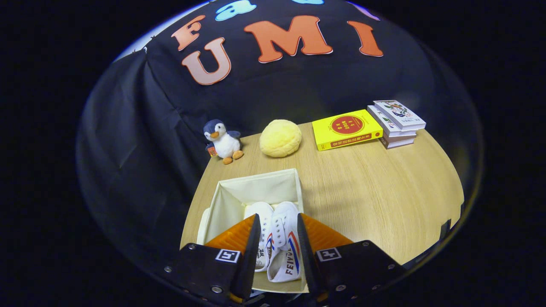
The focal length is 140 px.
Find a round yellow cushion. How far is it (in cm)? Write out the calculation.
Pixel: (280, 137)
Edges: (259, 138), (301, 138)
Size in the image = 301 - 259 = 42 px
Real size ~ 15.5 cm
Depth = focal length * real size / size in the image = 140 * 15.5 / 42 = 51.7 cm
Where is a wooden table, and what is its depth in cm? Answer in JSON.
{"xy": [375, 192], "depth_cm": 31.8}
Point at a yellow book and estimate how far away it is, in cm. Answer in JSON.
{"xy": [346, 129], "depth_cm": 47.5}
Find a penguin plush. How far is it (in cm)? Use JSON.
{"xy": [222, 140], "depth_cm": 56.8}
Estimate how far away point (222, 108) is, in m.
0.729
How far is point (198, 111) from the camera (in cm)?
74.7
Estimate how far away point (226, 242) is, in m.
0.087
